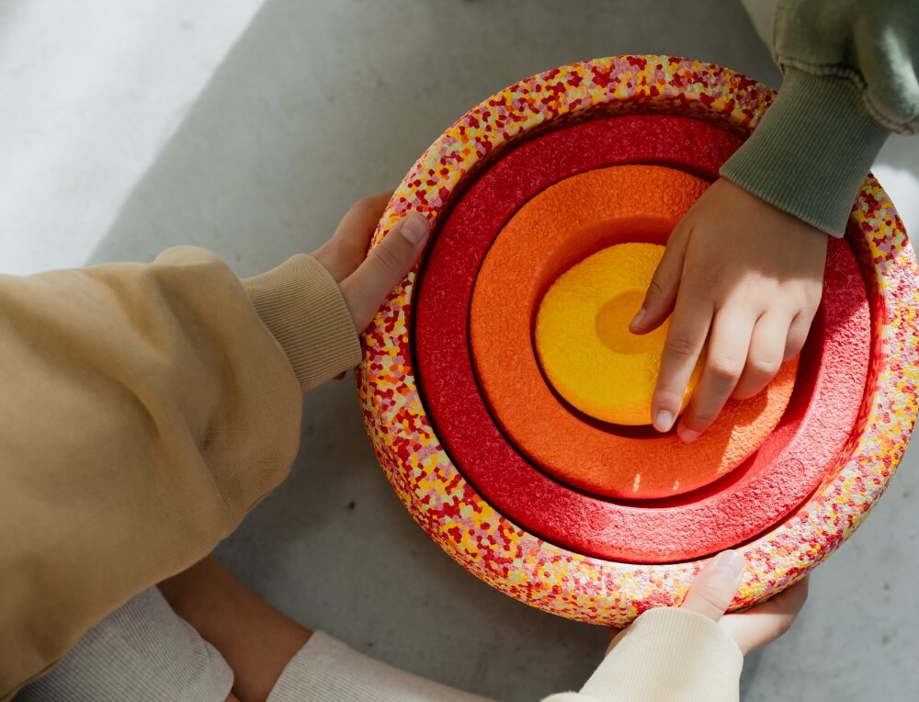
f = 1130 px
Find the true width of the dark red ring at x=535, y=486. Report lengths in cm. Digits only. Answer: 22
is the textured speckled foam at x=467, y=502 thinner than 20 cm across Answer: No.
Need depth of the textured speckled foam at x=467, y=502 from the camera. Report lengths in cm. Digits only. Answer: 53
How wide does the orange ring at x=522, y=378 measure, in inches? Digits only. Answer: 6
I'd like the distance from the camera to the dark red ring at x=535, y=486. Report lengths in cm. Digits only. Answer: 54
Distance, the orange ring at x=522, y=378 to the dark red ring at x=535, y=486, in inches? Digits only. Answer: 2
